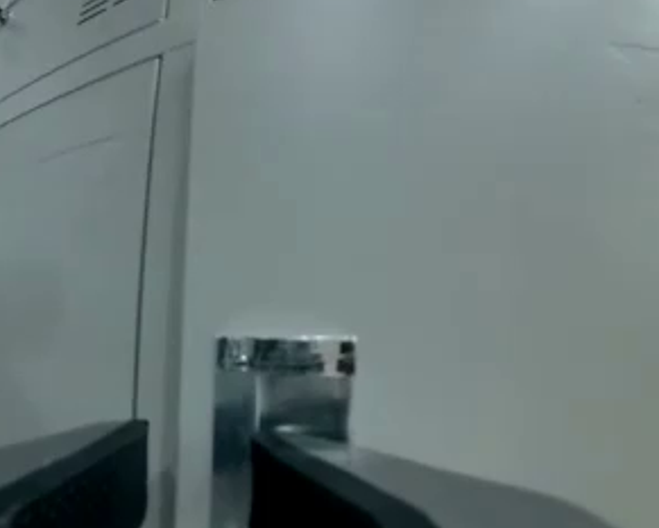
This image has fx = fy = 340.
From the viewpoint of this photo, the handle at (x=286, y=365) is 11 centimetres away.
The camera is separated from the spot at pixel (x=503, y=334) by 11 centimetres.
Between the spot at pixel (x=451, y=418) and the spot at pixel (x=37, y=37), the more distant from the lens is the spot at pixel (x=37, y=37).
Weighing the spot at pixel (x=12, y=7) against the spot at pixel (x=116, y=205) for camera distance, the nearer is the spot at pixel (x=116, y=205).
Measured point to point, the handle at (x=286, y=365) and the spot at pixel (x=116, y=205) are 11 centimetres apart.
